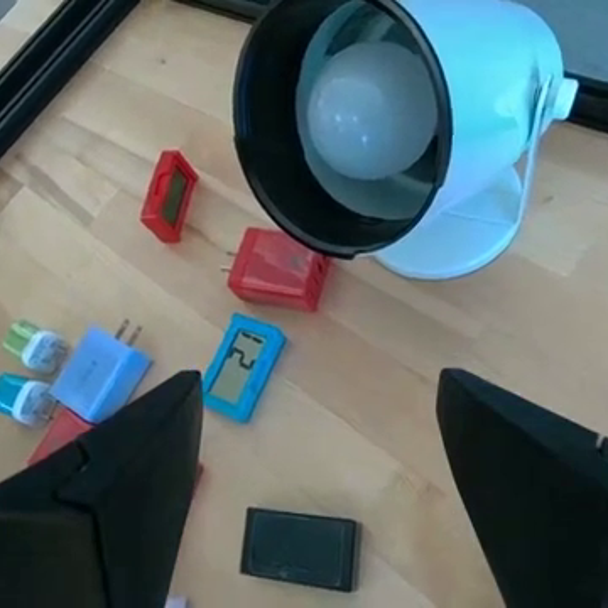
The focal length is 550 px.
1. From the camera's view, does the dome located at (412, 125) add to the count of things on the gripper's left side?
No.
2. Suppose a coordinate system puts the black block located at (298, 549) at a higher x than the dome located at (412, 125). Toward which image side, right or left, does x increase?
Left.
